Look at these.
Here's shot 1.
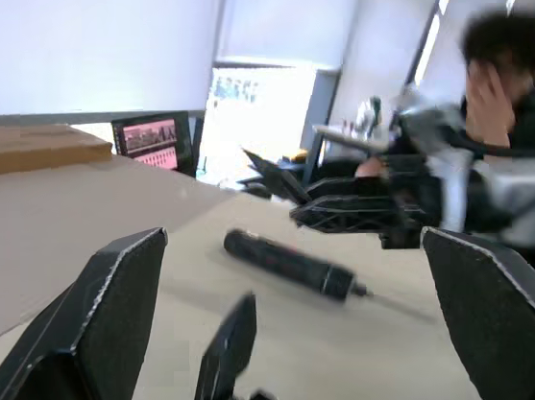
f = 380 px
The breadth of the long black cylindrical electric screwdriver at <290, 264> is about three centimetres.
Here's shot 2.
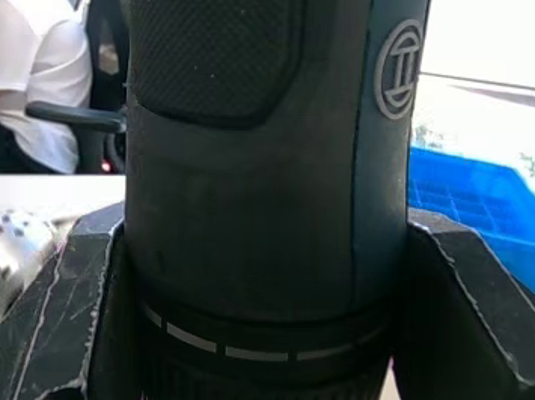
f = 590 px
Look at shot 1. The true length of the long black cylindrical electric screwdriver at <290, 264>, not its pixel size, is nineteen centimetres.
